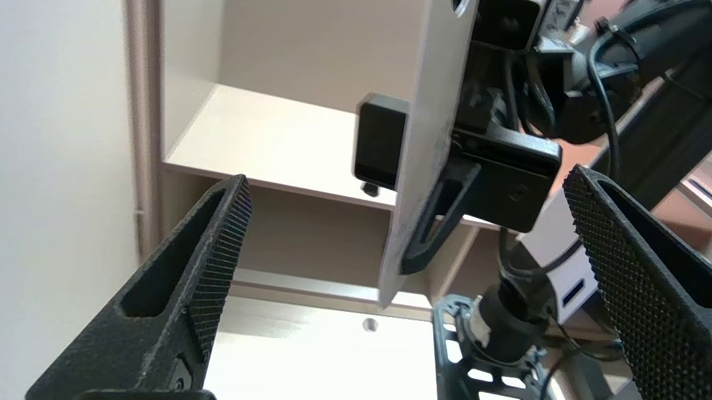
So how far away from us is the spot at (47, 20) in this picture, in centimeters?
roughly 50.2 centimeters
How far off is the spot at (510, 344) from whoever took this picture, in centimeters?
roughly 53.5 centimeters
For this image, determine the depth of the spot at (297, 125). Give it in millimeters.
roughly 1265 millimeters
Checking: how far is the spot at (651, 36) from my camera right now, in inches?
roughly 13.7 inches
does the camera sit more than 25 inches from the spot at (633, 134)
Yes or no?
no
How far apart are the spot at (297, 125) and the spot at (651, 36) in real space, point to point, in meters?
roughly 1.009 meters
